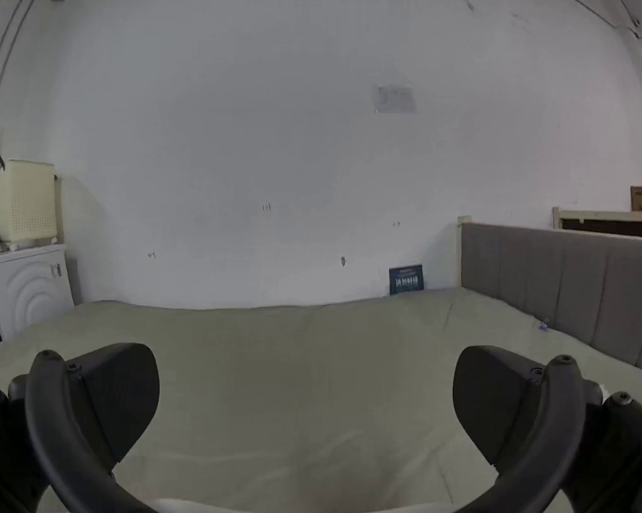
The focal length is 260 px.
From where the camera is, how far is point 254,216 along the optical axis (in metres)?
1.183

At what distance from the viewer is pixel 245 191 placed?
45.74 inches

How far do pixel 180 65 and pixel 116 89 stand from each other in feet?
1.452

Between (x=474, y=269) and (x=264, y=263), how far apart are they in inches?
37.65

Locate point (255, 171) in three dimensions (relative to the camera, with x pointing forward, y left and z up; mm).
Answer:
(1149, 305, 389)

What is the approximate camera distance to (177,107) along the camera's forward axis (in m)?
1.060

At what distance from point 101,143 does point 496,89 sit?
2365 mm

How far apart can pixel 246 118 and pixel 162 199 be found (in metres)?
0.577

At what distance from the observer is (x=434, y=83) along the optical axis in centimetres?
112.7

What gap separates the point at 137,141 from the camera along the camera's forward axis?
1073mm

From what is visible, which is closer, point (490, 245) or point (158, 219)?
point (490, 245)

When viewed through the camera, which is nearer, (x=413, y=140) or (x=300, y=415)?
(x=300, y=415)

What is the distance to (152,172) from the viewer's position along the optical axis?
43.75 inches

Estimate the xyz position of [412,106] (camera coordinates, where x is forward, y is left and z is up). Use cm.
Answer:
(114.3, -47.7, 74.3)

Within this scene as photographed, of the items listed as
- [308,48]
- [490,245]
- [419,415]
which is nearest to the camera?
[419,415]

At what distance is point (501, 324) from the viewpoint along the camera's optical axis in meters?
0.701

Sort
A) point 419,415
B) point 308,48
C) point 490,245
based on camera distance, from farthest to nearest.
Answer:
point 308,48 > point 490,245 > point 419,415

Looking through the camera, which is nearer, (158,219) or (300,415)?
(300,415)

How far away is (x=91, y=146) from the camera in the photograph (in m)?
1.050

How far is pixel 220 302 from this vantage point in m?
1.236

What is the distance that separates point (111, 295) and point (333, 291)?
1.254 metres

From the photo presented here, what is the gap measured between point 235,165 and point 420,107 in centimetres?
98.3

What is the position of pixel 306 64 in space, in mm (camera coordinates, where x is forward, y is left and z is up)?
(1072, 63, 944)
